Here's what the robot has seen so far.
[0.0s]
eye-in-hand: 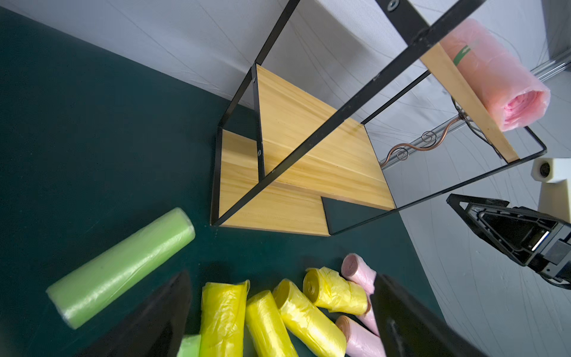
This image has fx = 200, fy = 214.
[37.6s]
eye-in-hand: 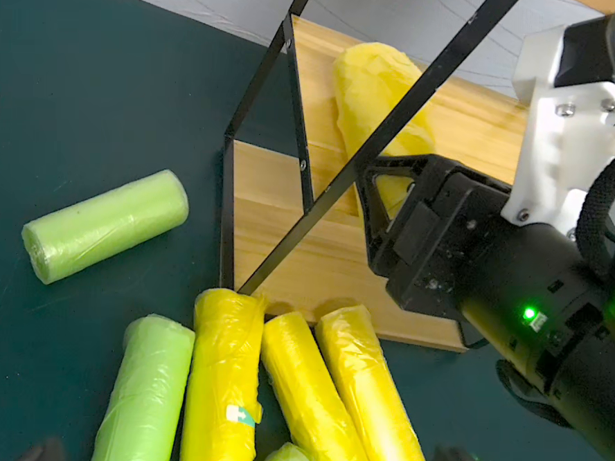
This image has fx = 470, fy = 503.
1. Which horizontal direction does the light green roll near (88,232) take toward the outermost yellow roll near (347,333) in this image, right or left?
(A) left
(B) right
B
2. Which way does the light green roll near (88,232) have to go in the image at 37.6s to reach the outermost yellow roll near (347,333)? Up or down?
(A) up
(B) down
B
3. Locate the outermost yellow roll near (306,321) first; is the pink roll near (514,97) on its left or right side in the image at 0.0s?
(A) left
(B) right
B
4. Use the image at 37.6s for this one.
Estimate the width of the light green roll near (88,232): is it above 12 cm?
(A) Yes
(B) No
B
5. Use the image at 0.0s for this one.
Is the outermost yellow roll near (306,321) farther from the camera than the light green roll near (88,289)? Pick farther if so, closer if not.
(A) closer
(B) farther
B
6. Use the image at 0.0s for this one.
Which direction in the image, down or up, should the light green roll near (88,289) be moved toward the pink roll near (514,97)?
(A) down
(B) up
B
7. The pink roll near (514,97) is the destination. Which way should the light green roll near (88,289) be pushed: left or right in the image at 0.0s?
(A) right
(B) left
A
